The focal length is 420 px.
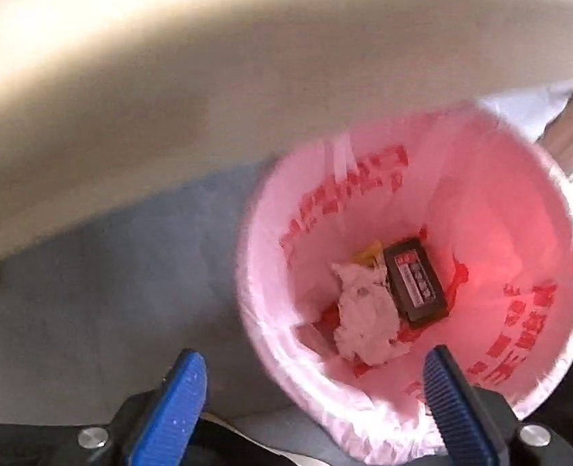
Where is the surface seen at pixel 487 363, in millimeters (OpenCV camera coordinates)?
(175, 114, 321)

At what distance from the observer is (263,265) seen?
11.82 inches

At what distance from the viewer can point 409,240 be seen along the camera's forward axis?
0.50 m

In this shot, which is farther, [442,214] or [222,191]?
[222,191]

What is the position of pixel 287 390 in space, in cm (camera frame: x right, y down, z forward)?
(0.0, 9.8, 24.9)

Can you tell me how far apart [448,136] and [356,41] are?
0.760ft

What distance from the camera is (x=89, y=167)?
138 millimetres

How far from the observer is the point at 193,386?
10.4cm

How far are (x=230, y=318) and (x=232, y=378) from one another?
7.9 cm

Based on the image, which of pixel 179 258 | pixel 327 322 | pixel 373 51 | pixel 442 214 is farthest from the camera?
pixel 179 258

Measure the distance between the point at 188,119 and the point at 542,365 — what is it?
10.76 inches

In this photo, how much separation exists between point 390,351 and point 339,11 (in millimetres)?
427

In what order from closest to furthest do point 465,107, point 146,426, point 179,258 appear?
1. point 146,426
2. point 465,107
3. point 179,258

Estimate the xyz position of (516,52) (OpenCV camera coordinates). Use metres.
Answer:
(0.090, -0.073, 0.137)

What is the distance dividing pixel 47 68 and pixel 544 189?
32.3 centimetres

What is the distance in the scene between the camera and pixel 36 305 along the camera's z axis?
0.57 meters

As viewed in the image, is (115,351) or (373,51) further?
(115,351)

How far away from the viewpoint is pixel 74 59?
9.6 cm

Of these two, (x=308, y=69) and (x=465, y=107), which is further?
(x=465, y=107)

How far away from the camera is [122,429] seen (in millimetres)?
75

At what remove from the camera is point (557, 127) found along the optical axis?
401mm

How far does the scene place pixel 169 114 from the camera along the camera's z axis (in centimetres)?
12.2

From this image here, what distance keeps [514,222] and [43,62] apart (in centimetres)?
35.9
